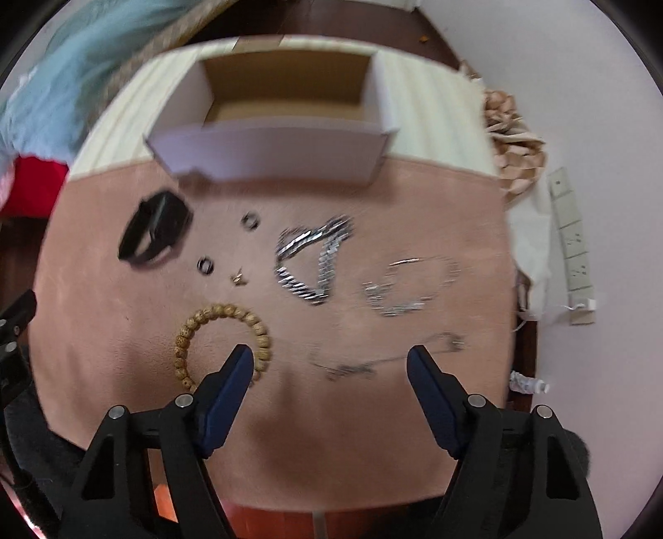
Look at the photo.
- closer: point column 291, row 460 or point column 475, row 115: Point column 291, row 460
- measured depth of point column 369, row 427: 172 millimeters
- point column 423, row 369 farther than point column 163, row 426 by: 37 millimeters
